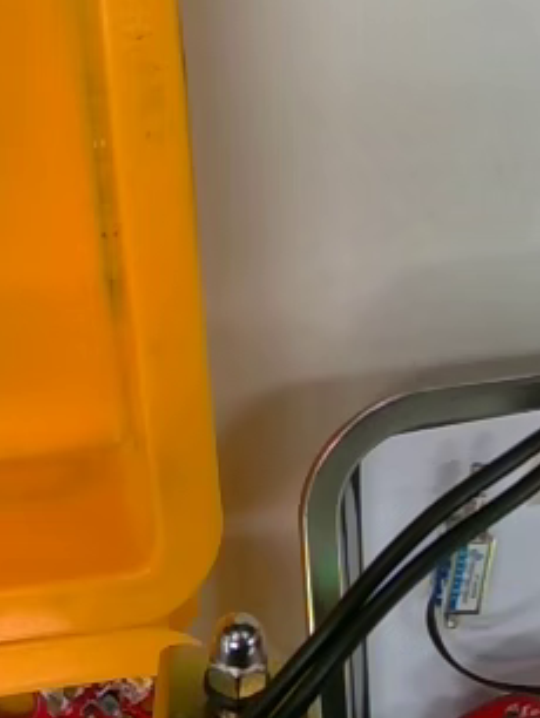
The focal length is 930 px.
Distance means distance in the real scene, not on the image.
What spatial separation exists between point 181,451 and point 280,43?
4.72 inches

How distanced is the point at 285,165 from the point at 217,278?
39 mm

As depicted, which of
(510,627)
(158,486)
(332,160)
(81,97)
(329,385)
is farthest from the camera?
(510,627)

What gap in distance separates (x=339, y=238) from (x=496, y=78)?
0.066 m

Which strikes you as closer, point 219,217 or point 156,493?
point 156,493

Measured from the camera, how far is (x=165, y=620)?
0.782 ft

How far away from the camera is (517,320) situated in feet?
0.983

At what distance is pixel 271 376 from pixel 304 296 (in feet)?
0.091

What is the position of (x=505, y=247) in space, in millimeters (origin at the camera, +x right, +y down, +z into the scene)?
(74, -35, 290)

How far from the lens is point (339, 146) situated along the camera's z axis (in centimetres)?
27.1

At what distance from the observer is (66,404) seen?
281 millimetres

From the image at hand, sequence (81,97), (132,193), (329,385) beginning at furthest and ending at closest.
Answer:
(329,385) > (81,97) > (132,193)

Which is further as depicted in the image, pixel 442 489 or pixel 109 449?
pixel 442 489

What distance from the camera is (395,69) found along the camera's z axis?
266 millimetres

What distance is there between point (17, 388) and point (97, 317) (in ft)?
0.107

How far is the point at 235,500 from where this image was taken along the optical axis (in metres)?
0.304

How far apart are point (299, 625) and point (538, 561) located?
8.7 centimetres

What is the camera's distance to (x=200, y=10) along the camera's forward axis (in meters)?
0.251

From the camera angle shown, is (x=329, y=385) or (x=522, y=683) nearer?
(x=329, y=385)

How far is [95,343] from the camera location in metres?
0.276

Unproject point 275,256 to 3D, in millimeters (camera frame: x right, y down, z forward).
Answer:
(2, -31, 279)

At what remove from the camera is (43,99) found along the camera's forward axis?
249mm

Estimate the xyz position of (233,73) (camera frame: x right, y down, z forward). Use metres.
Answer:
(-0.010, -0.081, 0.259)
